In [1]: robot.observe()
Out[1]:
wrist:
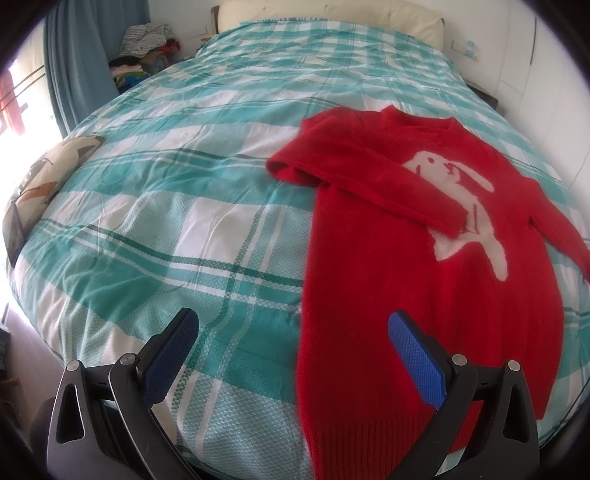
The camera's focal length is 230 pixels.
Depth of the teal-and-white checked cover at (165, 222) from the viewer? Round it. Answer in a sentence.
The depth of the teal-and-white checked cover at (165, 222) is 0.21 m.
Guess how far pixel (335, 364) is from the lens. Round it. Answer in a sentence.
Seen from the camera, pixel (335, 364) lies at a depth of 0.12 m.
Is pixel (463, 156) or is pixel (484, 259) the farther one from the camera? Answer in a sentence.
Between pixel (484, 259) and pixel (463, 156), the one that lies farther from the camera is pixel (463, 156).
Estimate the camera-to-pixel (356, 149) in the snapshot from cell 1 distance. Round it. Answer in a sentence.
Looking through the camera, pixel (356, 149) in the snapshot from cell 1 is about 0.25 m away.
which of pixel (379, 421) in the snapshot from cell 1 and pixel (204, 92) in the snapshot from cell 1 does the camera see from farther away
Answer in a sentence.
Looking at pixel (379, 421) in the snapshot from cell 1 and pixel (204, 92) in the snapshot from cell 1, the one further back is pixel (204, 92) in the snapshot from cell 1.
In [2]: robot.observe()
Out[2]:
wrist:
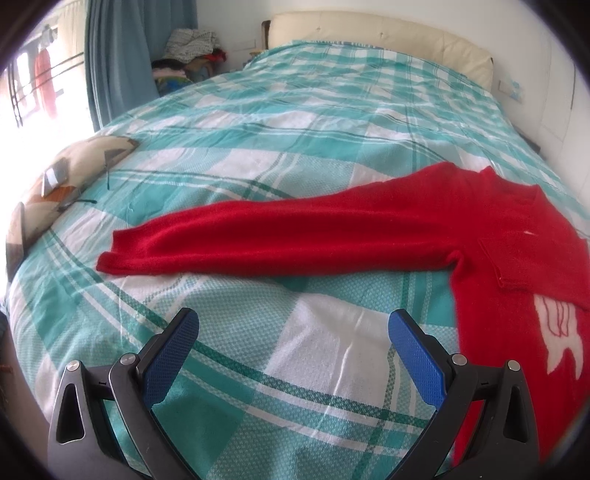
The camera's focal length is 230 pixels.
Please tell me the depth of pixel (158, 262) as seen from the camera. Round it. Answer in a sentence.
The depth of pixel (158, 262) is 0.16 m.
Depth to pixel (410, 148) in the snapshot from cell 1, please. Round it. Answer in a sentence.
The distance from the camera to pixel (410, 148) in the snapshot from cell 1 is 0.27 m.
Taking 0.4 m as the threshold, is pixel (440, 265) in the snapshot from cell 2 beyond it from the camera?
No
